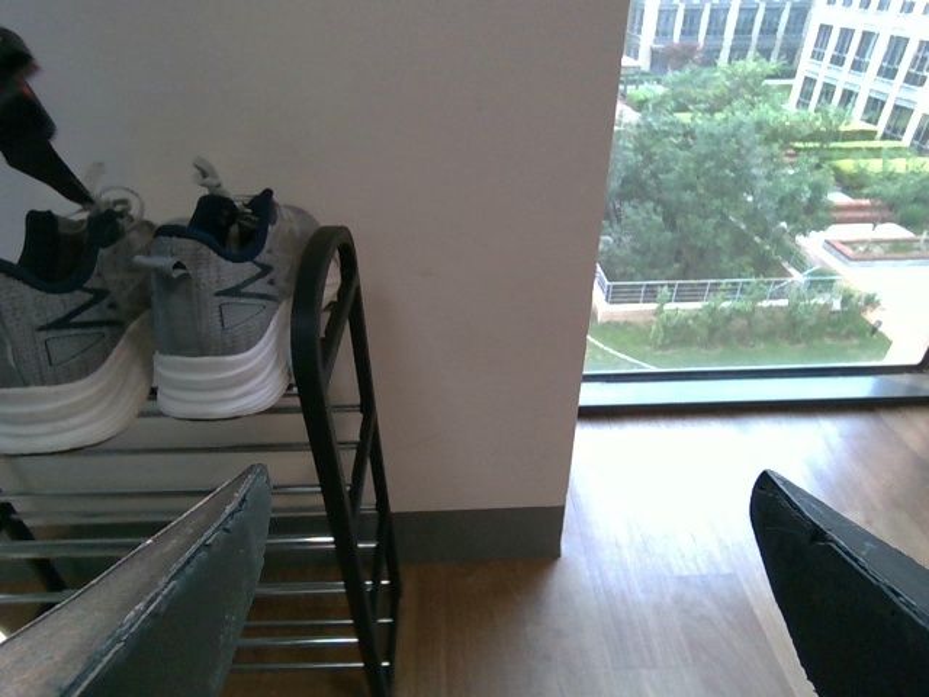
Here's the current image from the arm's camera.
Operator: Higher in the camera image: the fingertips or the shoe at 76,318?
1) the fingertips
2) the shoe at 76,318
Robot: 2)
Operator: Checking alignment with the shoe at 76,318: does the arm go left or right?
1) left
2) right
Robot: 1)
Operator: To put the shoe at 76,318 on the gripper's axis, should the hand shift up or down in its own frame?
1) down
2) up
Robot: 1)
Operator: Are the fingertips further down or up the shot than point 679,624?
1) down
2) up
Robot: 2)
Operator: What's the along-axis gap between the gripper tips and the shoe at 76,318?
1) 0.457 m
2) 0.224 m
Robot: 2)
